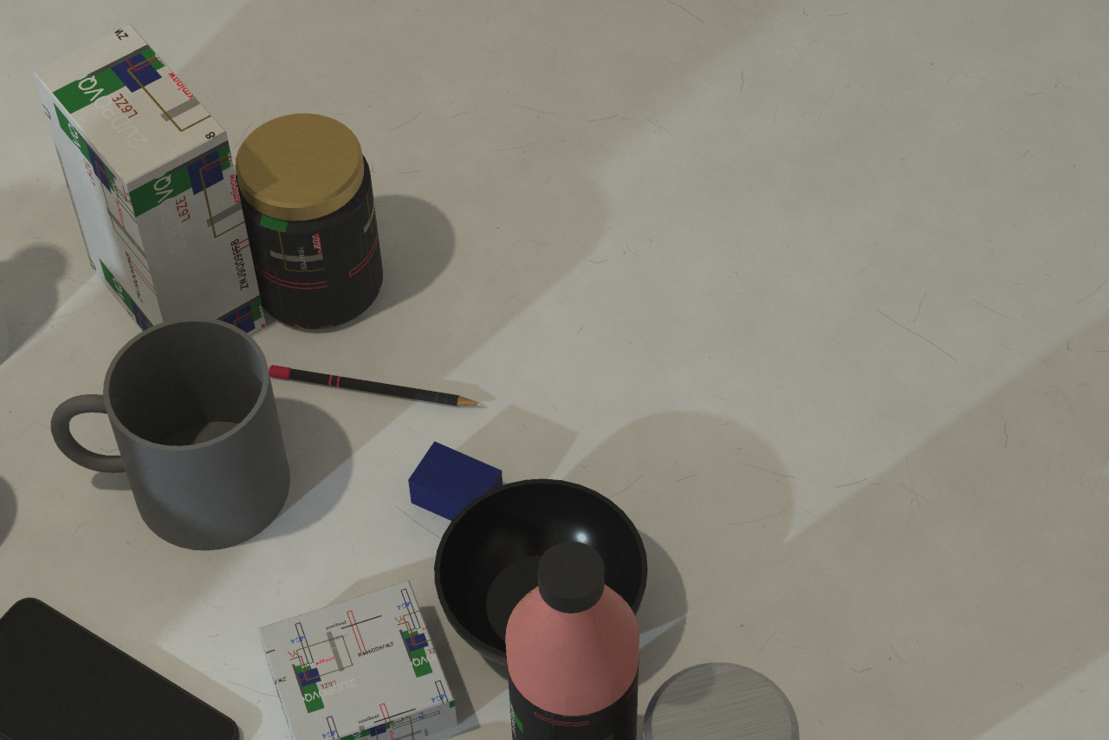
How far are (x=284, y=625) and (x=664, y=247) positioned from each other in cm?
35.4

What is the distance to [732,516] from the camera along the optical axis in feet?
3.982

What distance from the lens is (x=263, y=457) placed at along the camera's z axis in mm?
1171

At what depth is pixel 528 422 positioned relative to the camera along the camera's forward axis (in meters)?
1.254

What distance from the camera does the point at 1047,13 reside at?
4.747 ft

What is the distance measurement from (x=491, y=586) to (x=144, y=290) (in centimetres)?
26.5

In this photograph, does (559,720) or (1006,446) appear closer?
(559,720)

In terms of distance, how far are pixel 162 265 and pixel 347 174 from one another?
4.56 inches

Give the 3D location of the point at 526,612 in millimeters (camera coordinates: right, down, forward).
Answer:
(-13, 112, 995)

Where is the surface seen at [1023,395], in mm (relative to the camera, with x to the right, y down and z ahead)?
(275, 15, 1260)

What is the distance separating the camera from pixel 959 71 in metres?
1.416

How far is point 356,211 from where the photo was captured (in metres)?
1.229

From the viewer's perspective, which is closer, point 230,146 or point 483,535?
point 483,535

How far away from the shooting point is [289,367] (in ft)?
4.177

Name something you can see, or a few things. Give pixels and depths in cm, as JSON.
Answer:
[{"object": "mug", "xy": [189, 406], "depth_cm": 123.7}, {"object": "box", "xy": [359, 670], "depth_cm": 112.5}]

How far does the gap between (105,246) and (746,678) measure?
0.479m

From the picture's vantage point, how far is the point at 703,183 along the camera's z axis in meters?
1.362

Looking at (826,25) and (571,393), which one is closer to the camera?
(571,393)
